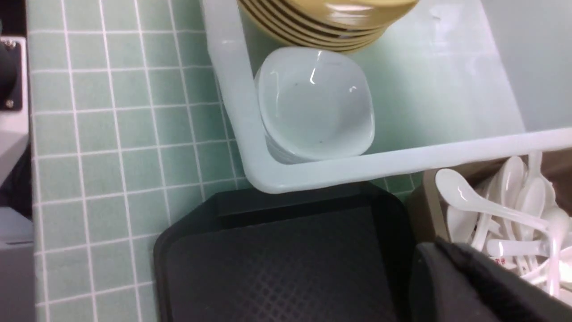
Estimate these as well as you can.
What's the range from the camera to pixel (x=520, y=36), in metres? 0.596 m
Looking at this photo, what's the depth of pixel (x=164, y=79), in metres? 0.476 m
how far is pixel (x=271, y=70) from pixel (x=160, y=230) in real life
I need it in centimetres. 20.4 cm
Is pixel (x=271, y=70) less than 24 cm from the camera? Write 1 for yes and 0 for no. 0
